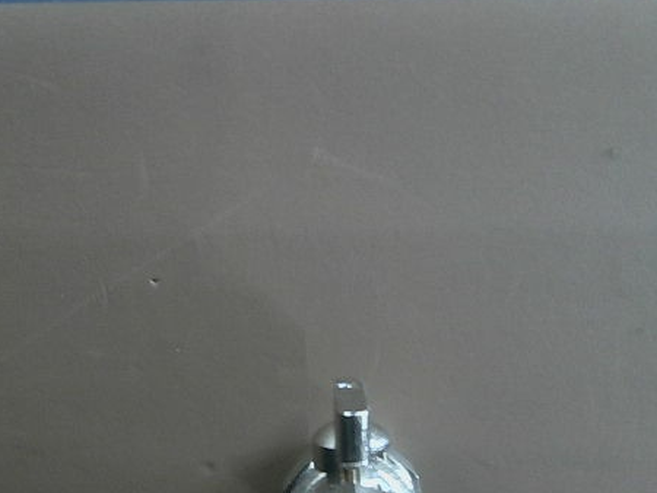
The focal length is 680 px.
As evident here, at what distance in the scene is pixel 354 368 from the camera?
225mm

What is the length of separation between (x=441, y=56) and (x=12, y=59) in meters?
0.14

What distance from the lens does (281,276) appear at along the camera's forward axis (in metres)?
0.23

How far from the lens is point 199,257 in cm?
22.5

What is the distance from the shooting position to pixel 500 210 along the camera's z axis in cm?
22.6

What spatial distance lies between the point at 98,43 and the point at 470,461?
186 millimetres

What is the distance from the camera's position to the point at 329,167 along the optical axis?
0.741ft

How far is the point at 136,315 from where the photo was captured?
225 millimetres

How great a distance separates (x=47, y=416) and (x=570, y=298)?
17.9cm

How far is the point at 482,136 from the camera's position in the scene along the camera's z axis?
0.23 meters

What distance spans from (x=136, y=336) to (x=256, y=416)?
48mm

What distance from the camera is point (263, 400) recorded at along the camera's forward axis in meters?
0.23

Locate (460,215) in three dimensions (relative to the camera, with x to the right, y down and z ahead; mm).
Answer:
(44, -10, 226)

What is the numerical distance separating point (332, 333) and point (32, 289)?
101mm

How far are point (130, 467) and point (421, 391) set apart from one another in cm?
10.1

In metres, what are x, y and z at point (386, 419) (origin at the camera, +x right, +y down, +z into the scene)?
(0.019, 0.058, 0.224)

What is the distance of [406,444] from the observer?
0.736 ft

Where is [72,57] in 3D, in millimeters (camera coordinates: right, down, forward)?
(-84, -62, 226)
